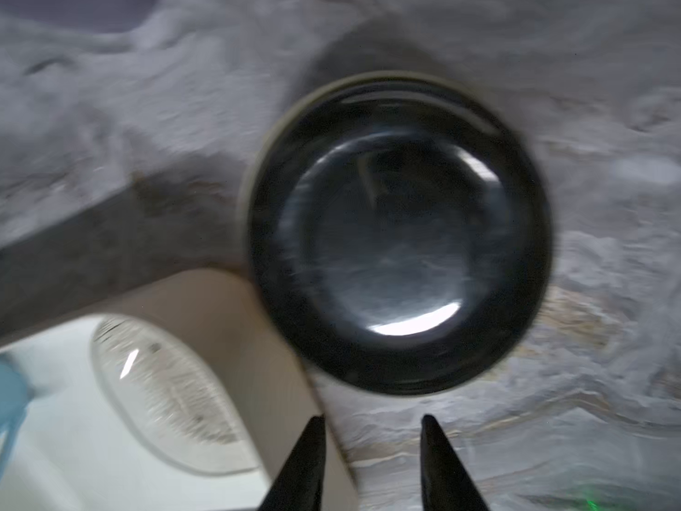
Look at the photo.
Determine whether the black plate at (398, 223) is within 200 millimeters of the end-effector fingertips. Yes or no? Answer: Yes.
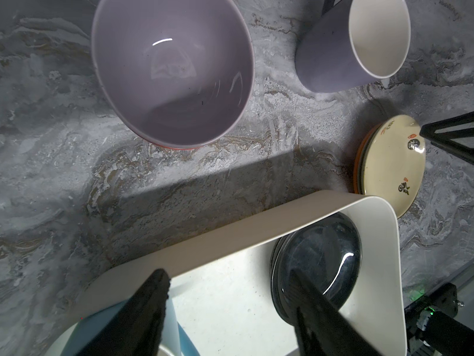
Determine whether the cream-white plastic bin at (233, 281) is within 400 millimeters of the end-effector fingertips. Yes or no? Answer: Yes.
